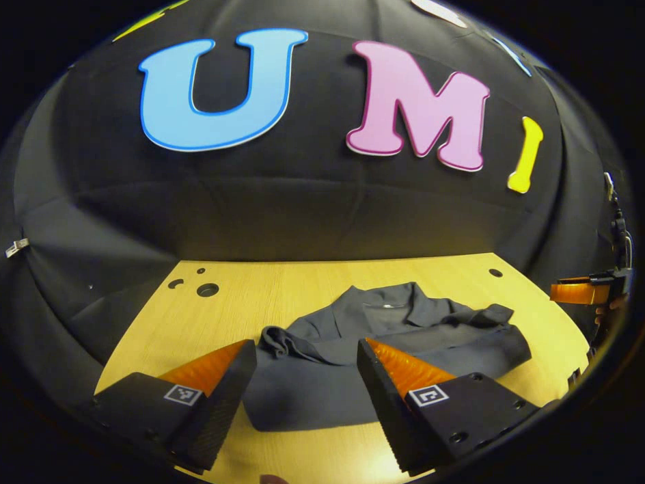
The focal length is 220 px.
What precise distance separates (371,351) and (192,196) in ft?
1.493

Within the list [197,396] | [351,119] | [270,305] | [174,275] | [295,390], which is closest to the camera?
[197,396]

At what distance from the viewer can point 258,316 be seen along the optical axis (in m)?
0.392

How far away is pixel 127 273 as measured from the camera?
428 millimetres

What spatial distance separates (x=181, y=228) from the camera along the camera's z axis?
44.8 centimetres

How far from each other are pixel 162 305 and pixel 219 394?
0.446 m

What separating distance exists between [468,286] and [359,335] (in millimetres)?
349

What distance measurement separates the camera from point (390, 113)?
0.342m

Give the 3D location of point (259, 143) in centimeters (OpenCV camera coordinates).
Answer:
(-11.4, -20.7, 35.6)

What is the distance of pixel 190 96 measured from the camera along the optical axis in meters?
0.260

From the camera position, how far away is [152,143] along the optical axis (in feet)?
0.975

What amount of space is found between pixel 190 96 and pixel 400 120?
0.405 meters

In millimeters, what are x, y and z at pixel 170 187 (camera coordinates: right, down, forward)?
(-321, -135, 371)

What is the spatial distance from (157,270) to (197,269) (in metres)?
0.135

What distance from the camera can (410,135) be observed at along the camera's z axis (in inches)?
14.60

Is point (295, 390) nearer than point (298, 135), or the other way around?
point (295, 390)

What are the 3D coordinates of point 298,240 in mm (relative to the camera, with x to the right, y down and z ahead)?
(-56, -5, 523)

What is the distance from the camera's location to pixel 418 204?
1.584 feet

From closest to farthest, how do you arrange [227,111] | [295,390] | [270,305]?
1. [295,390]
2. [227,111]
3. [270,305]

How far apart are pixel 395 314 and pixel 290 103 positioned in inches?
19.86

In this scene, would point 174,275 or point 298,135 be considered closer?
point 298,135

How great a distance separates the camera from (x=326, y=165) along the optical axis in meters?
0.404

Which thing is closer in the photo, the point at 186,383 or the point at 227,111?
the point at 186,383
